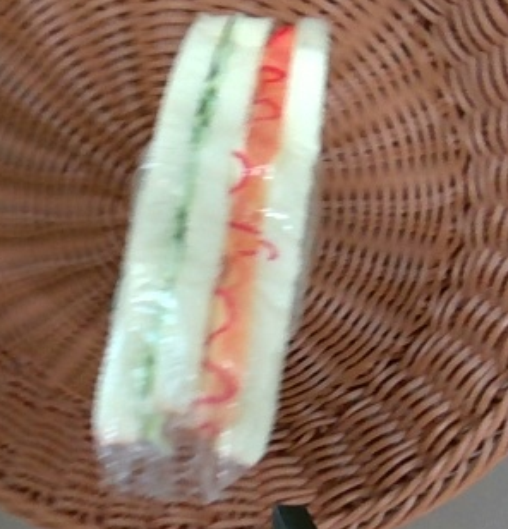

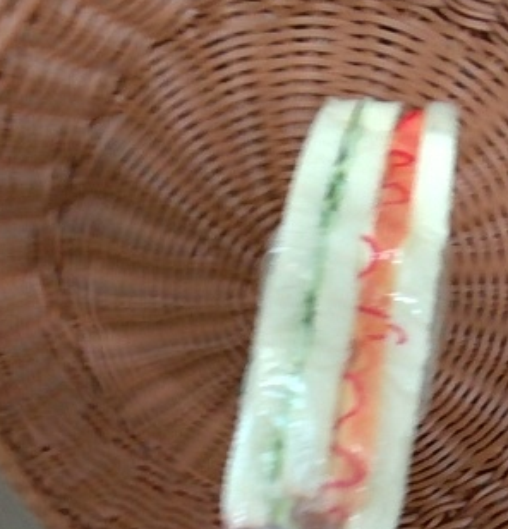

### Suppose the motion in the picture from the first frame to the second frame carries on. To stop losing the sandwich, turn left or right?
right

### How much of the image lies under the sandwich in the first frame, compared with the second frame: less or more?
more

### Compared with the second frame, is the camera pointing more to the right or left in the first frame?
right

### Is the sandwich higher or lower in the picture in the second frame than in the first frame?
lower

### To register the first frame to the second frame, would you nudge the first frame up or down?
down

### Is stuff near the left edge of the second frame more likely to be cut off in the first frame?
yes

